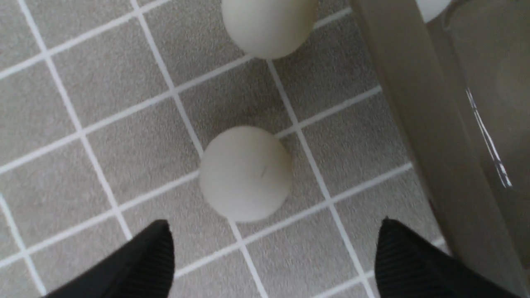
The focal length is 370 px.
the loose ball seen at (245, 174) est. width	3.9 centimeters
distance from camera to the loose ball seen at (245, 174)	14.8 centimeters
